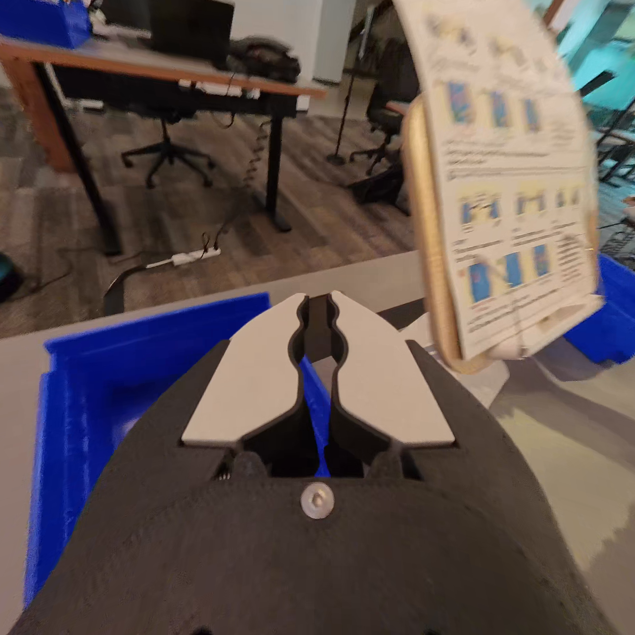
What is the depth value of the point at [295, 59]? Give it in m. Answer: around 1.36m
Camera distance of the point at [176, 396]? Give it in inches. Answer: around 3in
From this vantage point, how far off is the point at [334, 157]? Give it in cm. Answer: around 306cm
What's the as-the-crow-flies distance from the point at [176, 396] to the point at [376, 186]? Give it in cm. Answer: around 279cm
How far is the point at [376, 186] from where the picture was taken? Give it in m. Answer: around 2.49m
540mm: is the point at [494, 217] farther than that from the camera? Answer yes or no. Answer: no
